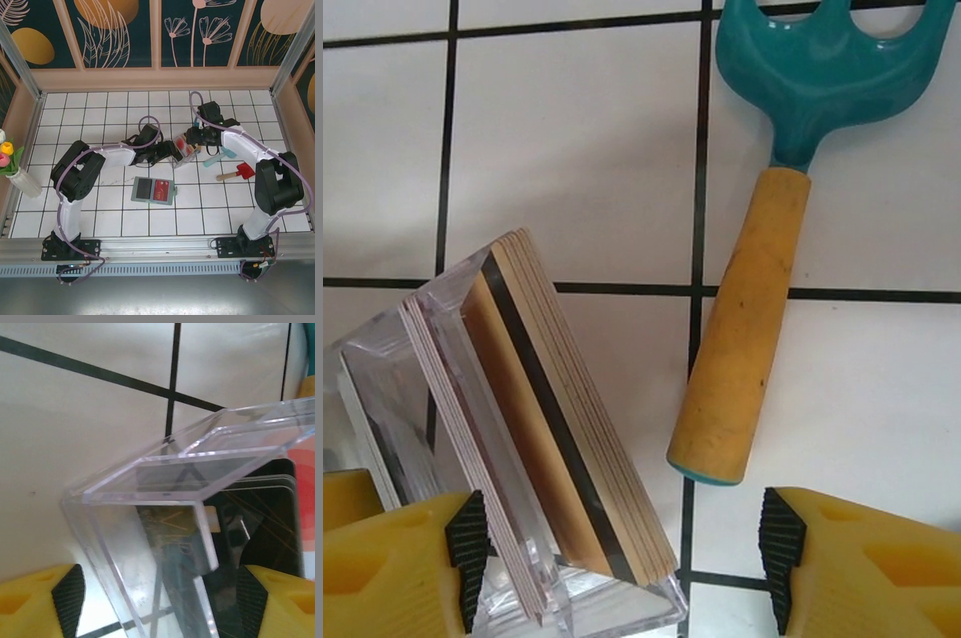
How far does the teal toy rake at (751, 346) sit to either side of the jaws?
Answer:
right 4.1cm
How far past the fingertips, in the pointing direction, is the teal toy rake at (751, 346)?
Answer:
approximately 7.3cm
